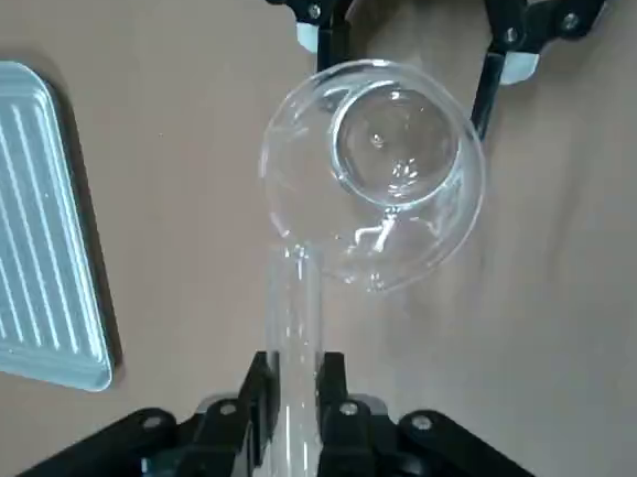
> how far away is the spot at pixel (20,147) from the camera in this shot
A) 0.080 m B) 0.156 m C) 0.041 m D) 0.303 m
D) 0.303 m
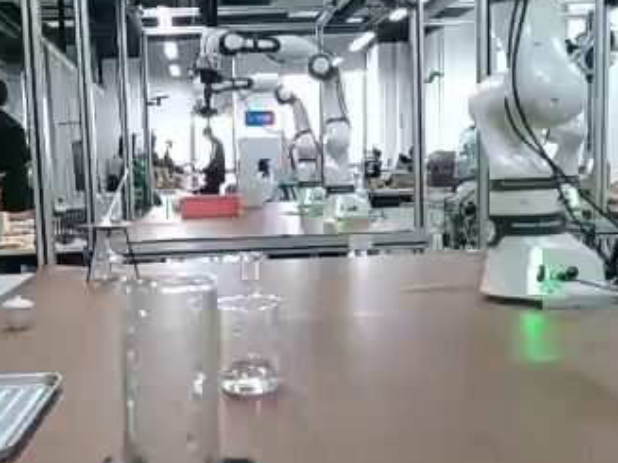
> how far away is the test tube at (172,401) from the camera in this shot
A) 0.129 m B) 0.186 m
A) 0.129 m
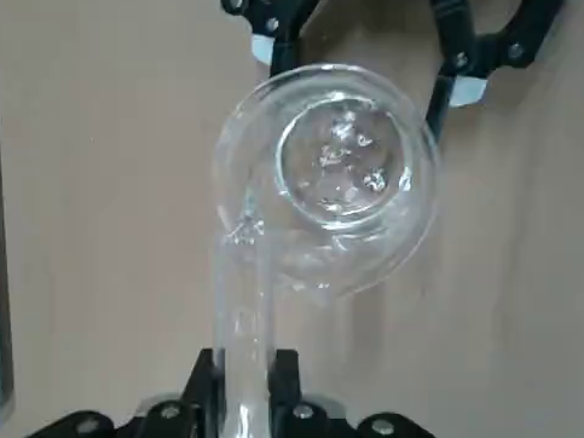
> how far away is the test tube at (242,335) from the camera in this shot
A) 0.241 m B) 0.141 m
B) 0.141 m
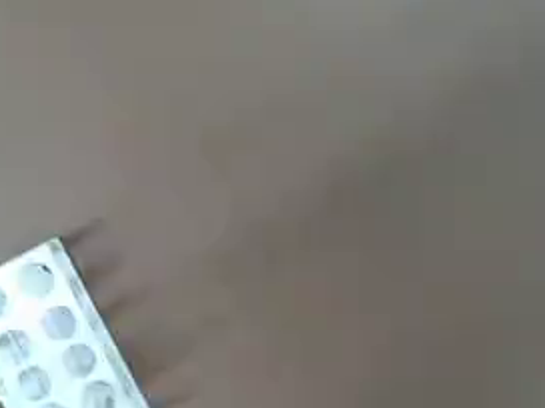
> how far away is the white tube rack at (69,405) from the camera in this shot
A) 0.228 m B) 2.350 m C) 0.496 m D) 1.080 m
C) 0.496 m
